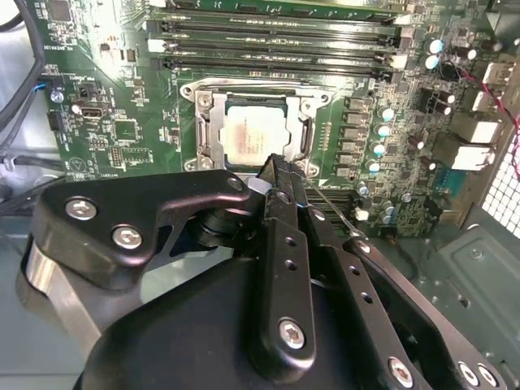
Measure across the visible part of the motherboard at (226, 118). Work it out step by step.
Actual size ≈ 30.6 cm
Opposite edges: (48, 118), (503, 118)
Apparent size = 503 − 48 = 455 px
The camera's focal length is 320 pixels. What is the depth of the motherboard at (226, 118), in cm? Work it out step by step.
Depth = focal length × actual size ÷ apparent size = 320 × 30.6 ÷ 455 = 21.5 cm
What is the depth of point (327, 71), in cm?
21.4
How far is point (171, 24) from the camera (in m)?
0.191
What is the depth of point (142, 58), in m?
0.206
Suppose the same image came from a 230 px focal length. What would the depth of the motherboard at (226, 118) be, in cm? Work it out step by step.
Depth = focal length × actual size ÷ apparent size = 230 × 30.6 ÷ 455 = 15.5 cm
